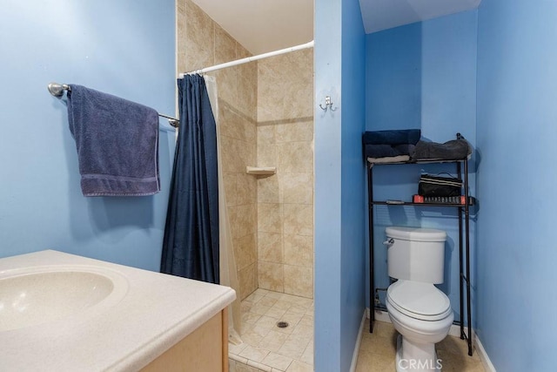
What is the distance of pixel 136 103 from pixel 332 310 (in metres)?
1.44

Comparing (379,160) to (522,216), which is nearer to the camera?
(522,216)

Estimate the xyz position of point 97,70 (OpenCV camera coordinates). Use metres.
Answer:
(-0.87, -0.55, 1.22)

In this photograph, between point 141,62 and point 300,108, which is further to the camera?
point 300,108

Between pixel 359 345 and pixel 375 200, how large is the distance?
1063 millimetres

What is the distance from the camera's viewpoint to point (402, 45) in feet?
6.72

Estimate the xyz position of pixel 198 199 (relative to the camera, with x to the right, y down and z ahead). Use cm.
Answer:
(-49, 9, 158)

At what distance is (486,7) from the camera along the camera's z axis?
1.68 metres

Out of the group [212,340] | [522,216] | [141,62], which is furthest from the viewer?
[141,62]

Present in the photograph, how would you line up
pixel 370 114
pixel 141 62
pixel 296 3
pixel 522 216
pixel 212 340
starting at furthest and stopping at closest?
pixel 370 114 → pixel 296 3 → pixel 141 62 → pixel 522 216 → pixel 212 340

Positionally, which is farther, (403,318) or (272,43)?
(272,43)

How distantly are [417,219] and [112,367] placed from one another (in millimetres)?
2085

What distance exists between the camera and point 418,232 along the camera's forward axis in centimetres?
183

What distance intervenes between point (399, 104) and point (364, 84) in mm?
329

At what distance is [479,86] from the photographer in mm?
1792

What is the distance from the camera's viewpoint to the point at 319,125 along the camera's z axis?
1240 millimetres

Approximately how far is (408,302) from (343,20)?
5.18ft

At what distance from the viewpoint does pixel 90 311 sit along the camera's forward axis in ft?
1.78

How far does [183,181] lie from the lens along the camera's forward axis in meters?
1.58

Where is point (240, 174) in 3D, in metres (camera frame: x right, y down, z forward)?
(-0.35, -0.10, 2.32)

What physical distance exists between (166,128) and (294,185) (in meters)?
1.24

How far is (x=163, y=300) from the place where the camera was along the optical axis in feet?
1.97

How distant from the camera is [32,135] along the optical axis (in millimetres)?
997
